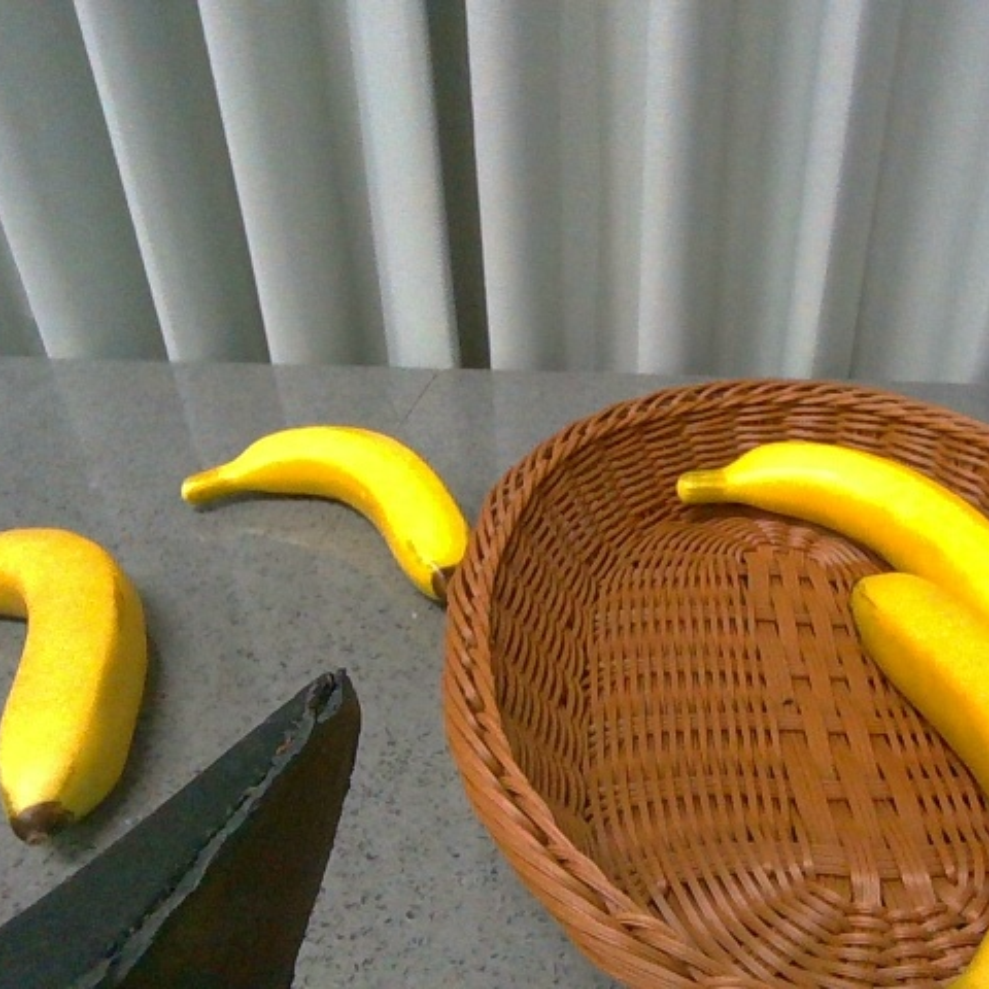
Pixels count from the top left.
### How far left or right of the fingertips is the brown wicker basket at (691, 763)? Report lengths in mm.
23 millimetres to the right

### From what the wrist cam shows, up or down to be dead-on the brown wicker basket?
Down

